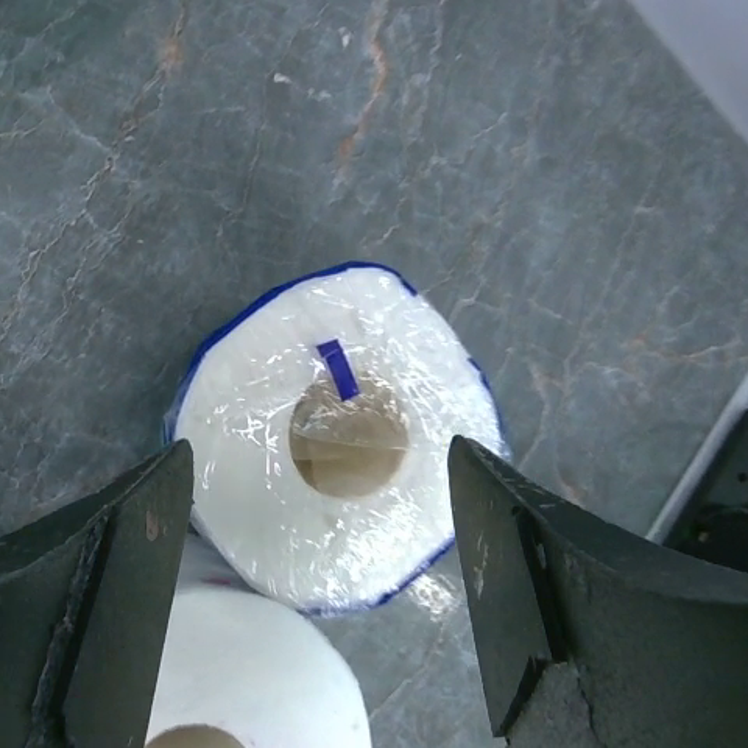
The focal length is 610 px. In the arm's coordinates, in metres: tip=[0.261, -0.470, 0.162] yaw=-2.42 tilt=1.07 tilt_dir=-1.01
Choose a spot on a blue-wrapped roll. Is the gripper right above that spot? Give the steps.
Blue-wrapped roll: pixel (285, 515)
Going straight down, the gripper lands at: (287, 457)
Offset right in the image ~ 0.000 m
Offset up in the image ~ -0.017 m
Image right, in the arm's axes = (cos(yaw), sin(yaw)) = (cos(-2.42), sin(-2.42)) = (-0.751, -0.661)
Image up, in the arm's axes = (-sin(yaw), cos(yaw)) = (0.661, -0.751)
Move = offset right * image right + offset up * image up = 0.000 * (-0.751, -0.661) + (-0.017) * (0.661, -0.751) = (-0.011, 0.013) m
Goal = tip + move = (0.261, -0.470) + (-0.011, 0.013) = (0.250, -0.457) m
Length of the move = sqrt((-0.011)**2 + 0.013**2) = 0.017 m
Lined up (within 0.02 m)? 0.017 < 0.02, so yes
